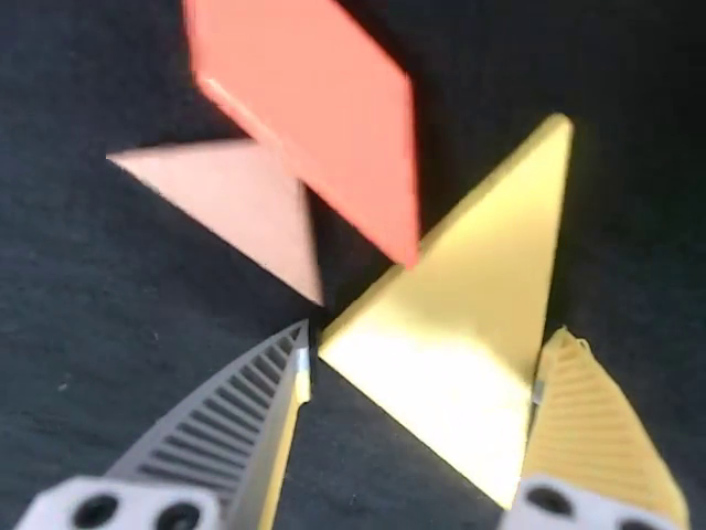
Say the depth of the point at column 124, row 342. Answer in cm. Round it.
roughly 12 centimeters

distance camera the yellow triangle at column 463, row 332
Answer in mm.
roughly 110 millimeters

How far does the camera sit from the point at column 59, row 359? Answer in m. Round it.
roughly 0.12 meters

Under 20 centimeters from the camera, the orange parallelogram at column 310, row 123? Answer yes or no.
yes

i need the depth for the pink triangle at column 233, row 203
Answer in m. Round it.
roughly 0.10 meters

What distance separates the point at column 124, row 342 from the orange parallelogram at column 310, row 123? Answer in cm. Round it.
roughly 7 centimeters

